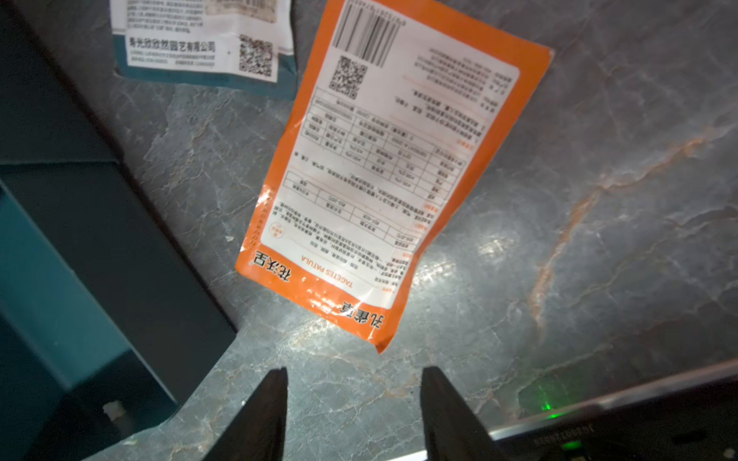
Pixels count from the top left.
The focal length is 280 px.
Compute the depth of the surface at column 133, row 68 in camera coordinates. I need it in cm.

~15.2 cm

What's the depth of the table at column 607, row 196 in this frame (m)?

~0.153 m

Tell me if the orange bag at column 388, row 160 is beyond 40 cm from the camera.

no

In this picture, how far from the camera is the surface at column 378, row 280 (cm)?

~17.8 cm

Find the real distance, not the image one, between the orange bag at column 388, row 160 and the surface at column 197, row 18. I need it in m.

~0.123 m

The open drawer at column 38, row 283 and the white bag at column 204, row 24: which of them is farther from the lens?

the open drawer

